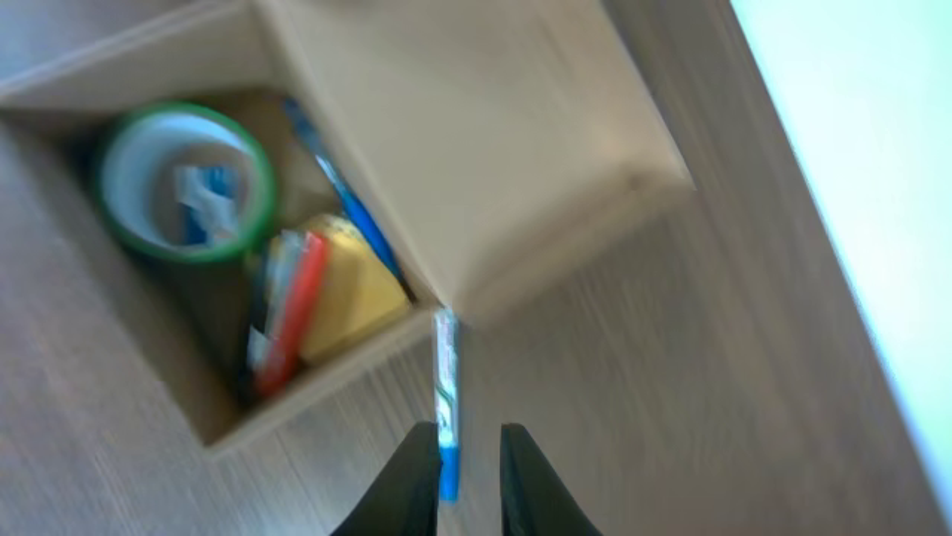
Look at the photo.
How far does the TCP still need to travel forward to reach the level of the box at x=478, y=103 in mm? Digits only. 204
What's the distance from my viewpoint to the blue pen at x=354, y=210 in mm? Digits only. 318
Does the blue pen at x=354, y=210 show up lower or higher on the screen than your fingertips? Higher.
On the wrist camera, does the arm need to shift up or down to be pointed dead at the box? up
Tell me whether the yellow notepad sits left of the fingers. Yes.
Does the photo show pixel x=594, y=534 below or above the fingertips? Below.
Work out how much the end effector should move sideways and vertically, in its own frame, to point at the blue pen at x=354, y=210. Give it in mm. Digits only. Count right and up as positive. [-78, -27]
